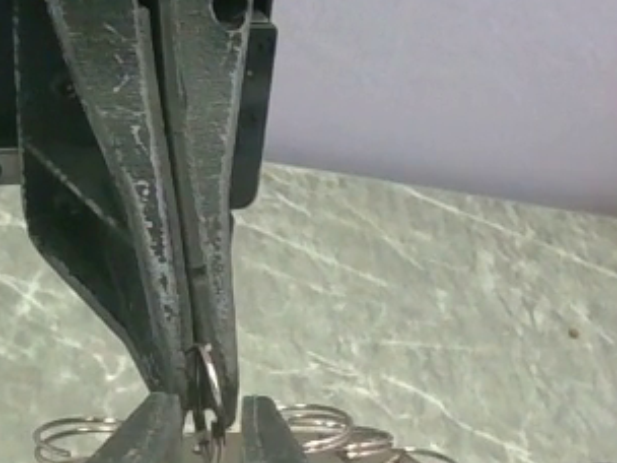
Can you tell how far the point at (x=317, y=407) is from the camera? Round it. 0.59 m
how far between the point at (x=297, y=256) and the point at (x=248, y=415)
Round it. 0.57 m
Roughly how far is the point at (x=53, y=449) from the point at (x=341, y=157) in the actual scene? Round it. 0.42 m
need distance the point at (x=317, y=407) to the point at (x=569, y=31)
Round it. 0.39 m
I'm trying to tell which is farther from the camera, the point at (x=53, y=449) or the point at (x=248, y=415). the point at (x=53, y=449)
